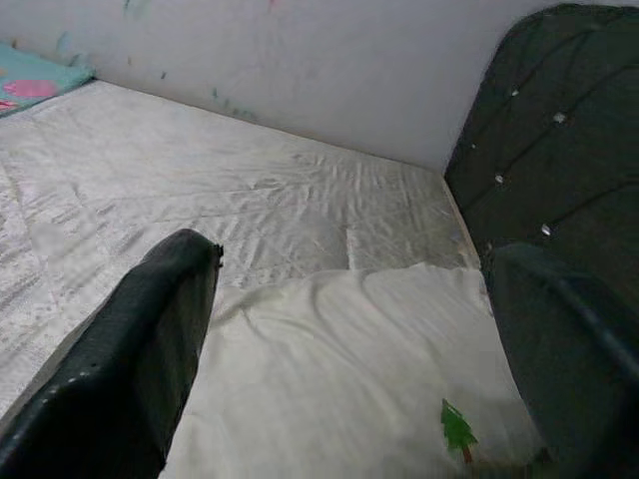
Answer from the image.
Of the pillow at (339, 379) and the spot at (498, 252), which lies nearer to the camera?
The spot at (498, 252).
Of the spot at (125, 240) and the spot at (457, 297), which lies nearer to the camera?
The spot at (457, 297).
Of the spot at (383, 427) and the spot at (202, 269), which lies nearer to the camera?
The spot at (202, 269).
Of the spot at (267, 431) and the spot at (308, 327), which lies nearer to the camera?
The spot at (267, 431).
